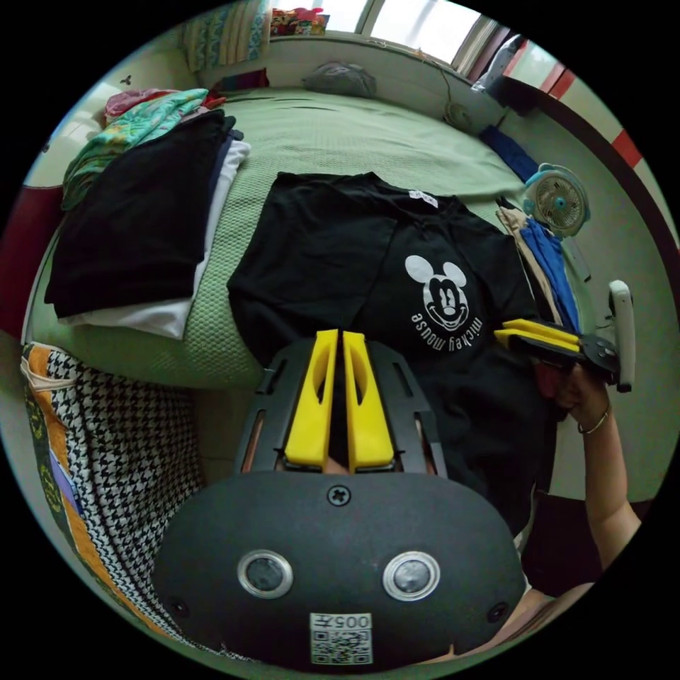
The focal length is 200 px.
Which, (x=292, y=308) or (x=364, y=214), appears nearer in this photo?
(x=292, y=308)

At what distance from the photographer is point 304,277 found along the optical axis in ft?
0.822

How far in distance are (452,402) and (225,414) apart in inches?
27.27

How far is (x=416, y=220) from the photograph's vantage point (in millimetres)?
303

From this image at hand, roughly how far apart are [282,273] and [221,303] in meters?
0.091

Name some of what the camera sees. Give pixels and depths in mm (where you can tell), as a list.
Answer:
- black t-shirt [368, 262]: 267 mm
- bed [368, 134]

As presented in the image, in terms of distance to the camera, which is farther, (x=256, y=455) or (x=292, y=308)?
(x=292, y=308)

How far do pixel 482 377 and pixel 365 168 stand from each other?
0.458m

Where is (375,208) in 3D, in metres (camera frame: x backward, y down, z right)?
(-0.285, -0.225, 0.056)

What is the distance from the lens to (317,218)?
26.4 centimetres

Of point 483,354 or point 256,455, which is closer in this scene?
point 256,455

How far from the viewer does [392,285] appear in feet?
0.877

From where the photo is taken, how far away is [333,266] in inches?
10.22

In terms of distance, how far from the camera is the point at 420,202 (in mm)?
303

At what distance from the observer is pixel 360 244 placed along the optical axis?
270mm

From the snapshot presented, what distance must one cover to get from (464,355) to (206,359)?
378 millimetres

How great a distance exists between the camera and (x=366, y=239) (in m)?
0.273

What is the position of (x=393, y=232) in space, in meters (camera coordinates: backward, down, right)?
(-0.287, -0.180, 0.083)
